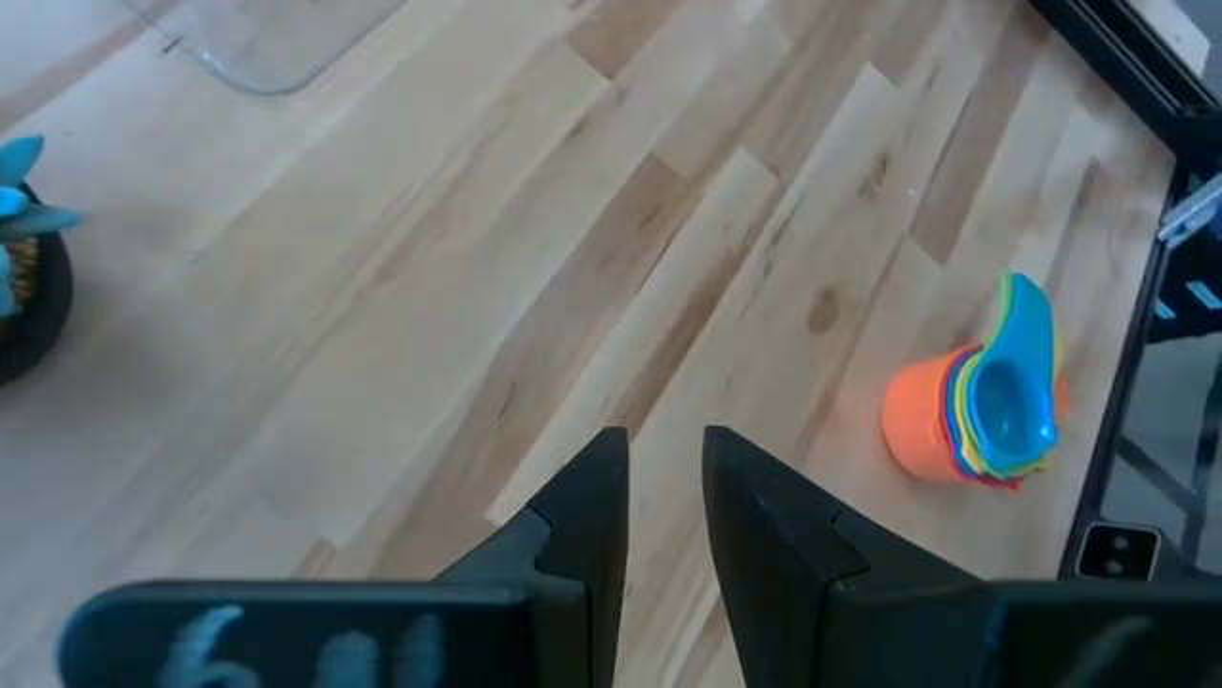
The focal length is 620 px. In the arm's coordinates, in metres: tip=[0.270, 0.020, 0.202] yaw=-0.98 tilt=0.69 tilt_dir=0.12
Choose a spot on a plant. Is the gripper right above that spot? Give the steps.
Plant: pixel (31, 218)
Where the gripper would land: (483, 492)
Error right in the picture ≈ -0.158 m
Error up in the picture ≈ 0.079 m
Picture right, in the arm's axes = (cos(yaw), sin(yaw)) = (cos(-0.98), sin(-0.98)) = (0.557, -0.830)
Picture up, in the arm's axes = (-sin(yaw), cos(yaw)) = (0.830, 0.557)
Move = error right * picture right + error up * picture up = -0.158 * (0.557, -0.830) + 0.079 * (0.830, 0.557) = (-0.022, 0.175) m
New position = tip + move = (0.270, 0.020) + (-0.022, 0.175) = (0.248, 0.195) m
Length of the move = sqrt((-0.022)^2 + 0.175^2) = 0.176 m
Lined up (within 0.02 m)? 0.176 >= 0.02, so no
